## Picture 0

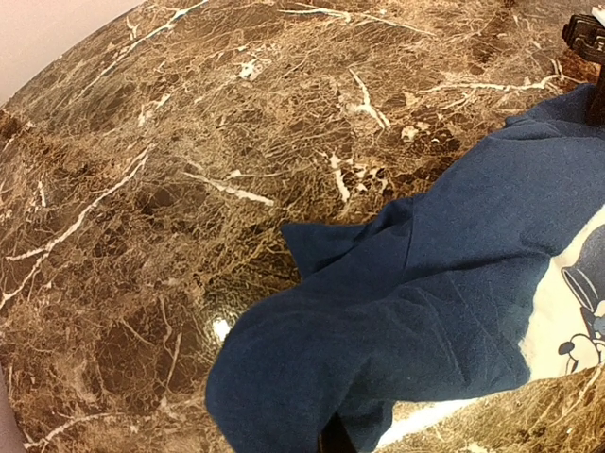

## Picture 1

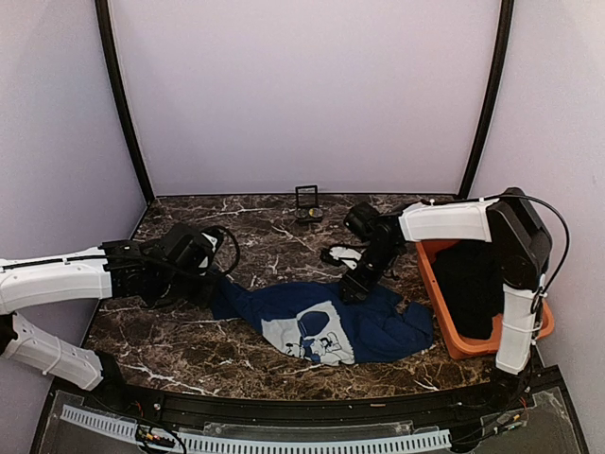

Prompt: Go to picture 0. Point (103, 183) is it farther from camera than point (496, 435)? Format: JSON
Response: {"value": true}

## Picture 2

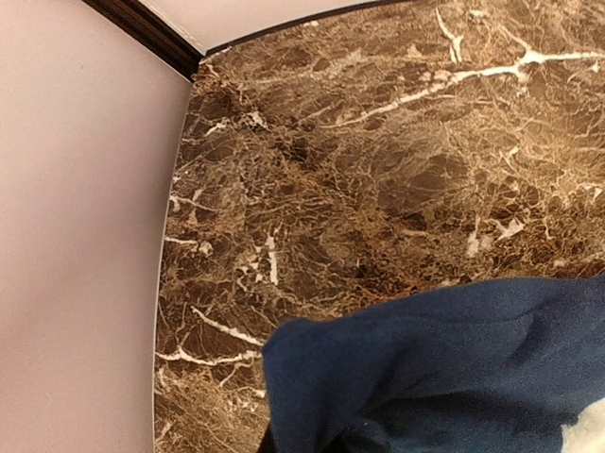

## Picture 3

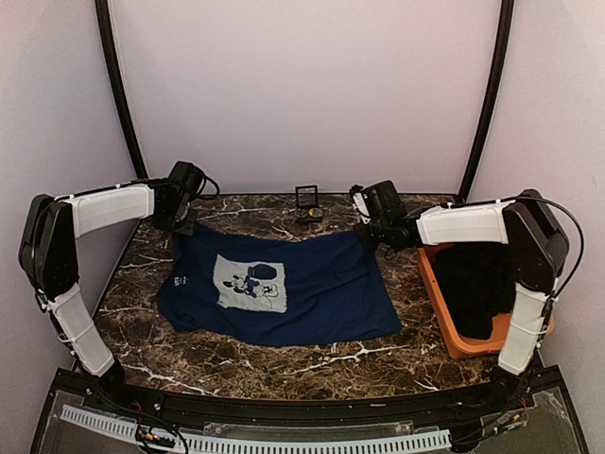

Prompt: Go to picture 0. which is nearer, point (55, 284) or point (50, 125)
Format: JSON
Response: {"value": "point (55, 284)"}

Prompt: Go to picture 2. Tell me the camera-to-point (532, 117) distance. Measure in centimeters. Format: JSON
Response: {"value_cm": 18}

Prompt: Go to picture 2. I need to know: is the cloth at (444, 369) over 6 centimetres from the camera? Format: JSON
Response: {"value": true}

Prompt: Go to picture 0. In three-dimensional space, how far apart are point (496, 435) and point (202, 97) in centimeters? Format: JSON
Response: {"value_cm": 38}

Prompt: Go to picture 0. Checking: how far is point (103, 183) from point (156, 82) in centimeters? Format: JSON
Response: {"value_cm": 12}

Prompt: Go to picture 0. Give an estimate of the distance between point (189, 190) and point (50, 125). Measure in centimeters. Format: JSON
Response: {"value_cm": 25}

